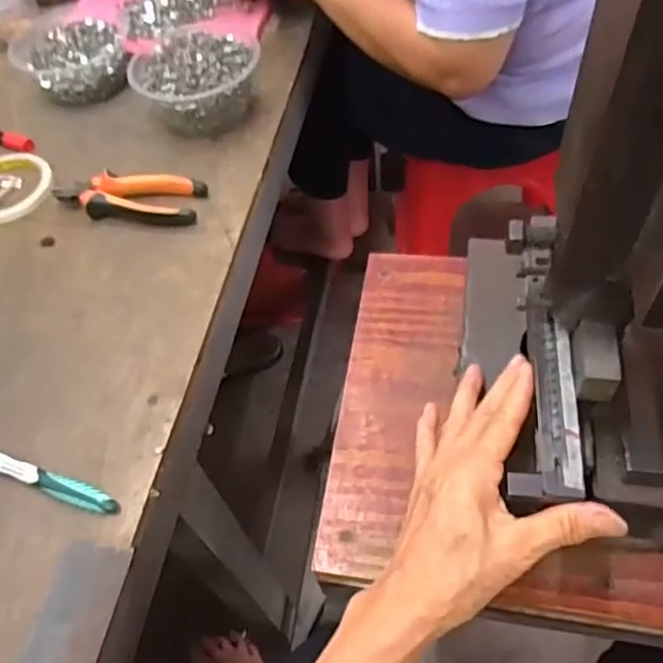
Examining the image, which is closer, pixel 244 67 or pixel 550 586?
pixel 550 586

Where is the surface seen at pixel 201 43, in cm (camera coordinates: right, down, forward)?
(-13.6, -30.0, 66.4)

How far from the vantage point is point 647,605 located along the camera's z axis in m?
0.41

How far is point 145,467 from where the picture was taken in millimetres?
468

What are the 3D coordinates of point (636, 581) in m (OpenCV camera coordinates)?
(0.202, 0.166, 0.423)

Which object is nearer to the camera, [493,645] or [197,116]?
[197,116]

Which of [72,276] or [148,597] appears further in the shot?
[72,276]

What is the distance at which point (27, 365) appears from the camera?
533 mm

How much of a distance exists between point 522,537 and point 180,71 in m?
0.55

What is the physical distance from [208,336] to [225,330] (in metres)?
0.04

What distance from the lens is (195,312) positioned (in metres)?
0.54

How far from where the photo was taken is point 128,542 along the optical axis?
0.44 meters

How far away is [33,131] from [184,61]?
7.82 inches

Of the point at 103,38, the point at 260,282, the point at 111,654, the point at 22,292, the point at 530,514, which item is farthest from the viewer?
the point at 260,282

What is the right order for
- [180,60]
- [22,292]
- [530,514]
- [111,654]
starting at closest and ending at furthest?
[530,514], [111,654], [22,292], [180,60]

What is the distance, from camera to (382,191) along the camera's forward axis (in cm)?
153.9

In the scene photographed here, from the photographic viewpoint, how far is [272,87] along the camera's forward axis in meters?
0.71

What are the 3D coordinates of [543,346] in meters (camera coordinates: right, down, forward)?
(0.128, 0.009, 0.387)

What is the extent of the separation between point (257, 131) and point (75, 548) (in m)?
0.45

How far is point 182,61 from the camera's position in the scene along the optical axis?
65.0 centimetres

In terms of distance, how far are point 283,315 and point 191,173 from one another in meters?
0.68

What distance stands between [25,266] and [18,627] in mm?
325

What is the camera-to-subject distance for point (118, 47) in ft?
2.41
